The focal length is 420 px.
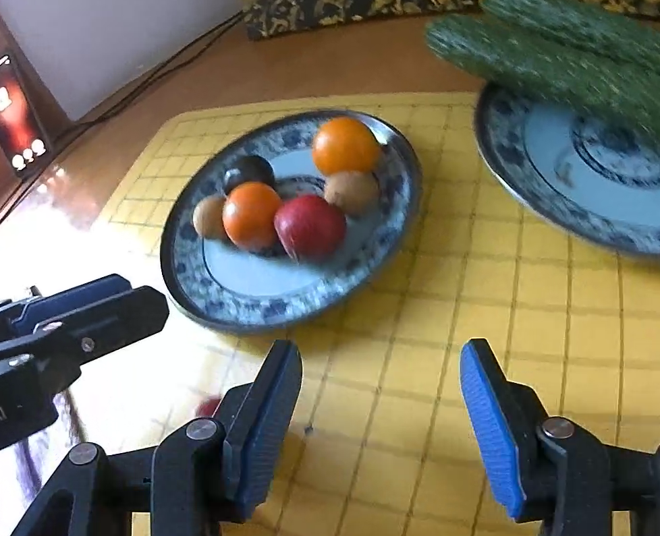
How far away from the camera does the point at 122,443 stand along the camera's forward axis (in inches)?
7.06

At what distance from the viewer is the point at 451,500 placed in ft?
0.41

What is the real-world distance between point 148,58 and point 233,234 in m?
0.42

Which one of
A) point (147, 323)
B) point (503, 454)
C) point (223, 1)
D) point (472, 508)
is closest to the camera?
point (503, 454)

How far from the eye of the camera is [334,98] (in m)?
0.28

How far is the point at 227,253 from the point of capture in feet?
0.72

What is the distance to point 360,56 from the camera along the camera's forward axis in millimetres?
312

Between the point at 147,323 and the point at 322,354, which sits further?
the point at 322,354

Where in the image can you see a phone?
(11,112)

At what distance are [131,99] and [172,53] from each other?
93 mm

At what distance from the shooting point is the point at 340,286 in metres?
0.18

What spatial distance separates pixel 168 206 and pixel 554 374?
25.0cm

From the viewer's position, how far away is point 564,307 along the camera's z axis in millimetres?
149

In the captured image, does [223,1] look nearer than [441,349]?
No

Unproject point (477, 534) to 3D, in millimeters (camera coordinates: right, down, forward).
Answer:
(47, 94, 116)

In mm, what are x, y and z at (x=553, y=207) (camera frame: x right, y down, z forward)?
(97, -26, 162)

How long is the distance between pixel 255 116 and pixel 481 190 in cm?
18.5

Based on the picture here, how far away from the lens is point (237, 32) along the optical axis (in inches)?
17.34
